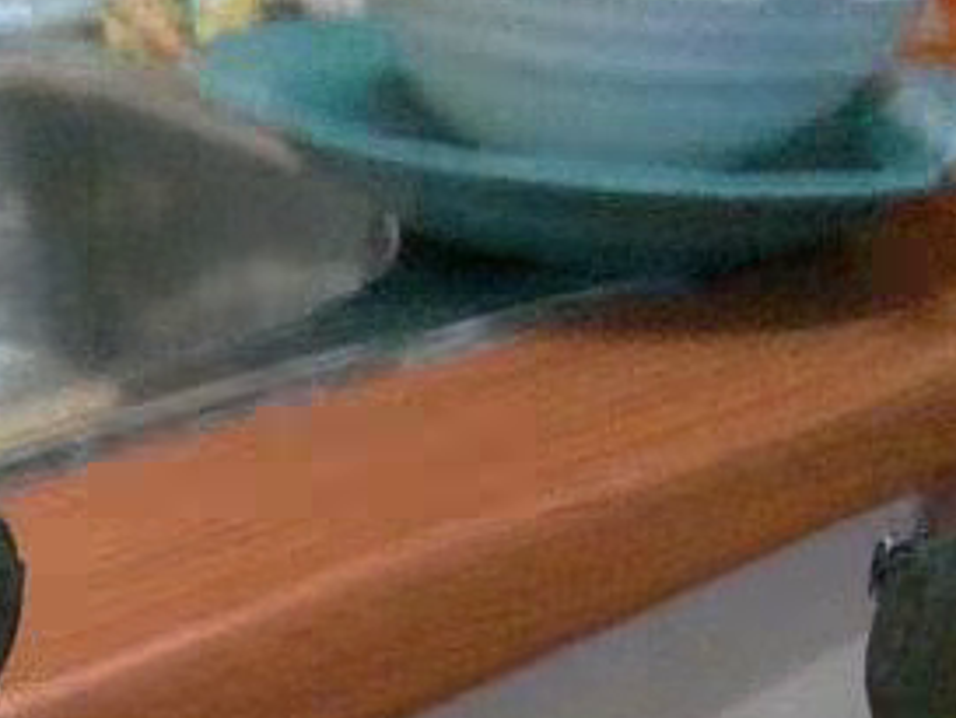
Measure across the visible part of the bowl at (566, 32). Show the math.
True size ≈ 12.9 cm
Edges: (380, 18), (890, 58)
Size in pixels = sqrt((890 - 380)^2 + (58 - 18)^2) = 512 px
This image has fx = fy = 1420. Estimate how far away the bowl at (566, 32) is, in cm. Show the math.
Distance from the camera = focal length * true size / size in pixels = 1420 * 12.9 / 512 = 35.8 cm
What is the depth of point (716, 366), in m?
0.321
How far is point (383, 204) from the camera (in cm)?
35.7
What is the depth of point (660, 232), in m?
0.330
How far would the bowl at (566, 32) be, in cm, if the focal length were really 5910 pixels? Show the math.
Distance from the camera = focal length * true size / size in pixels = 5910 * 12.9 / 512 = 148.9 cm
